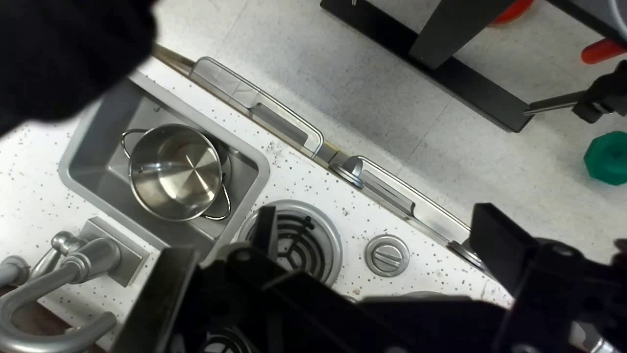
Query: I'd like to know the width of the silver pot at (175, 168).
A) 12.9 cm
B) 25.1 cm
C) 6.6 cm
Result: A)
Query: Find the depth of the silver pot at (175, 168).
A) 50.4 cm
B) 28.3 cm
Result: A)
